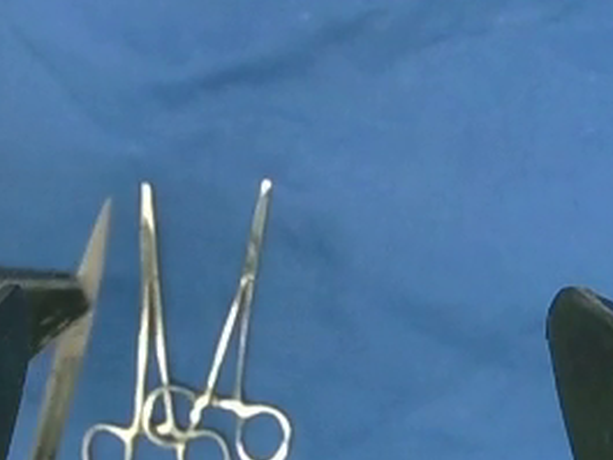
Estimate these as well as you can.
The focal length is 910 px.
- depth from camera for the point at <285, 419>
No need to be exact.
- about 41cm
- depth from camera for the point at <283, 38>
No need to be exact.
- about 39cm
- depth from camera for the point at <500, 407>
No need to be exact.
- about 39cm
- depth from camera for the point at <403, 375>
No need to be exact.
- about 39cm
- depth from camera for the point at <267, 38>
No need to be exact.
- about 40cm
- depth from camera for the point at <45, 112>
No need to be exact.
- about 42cm
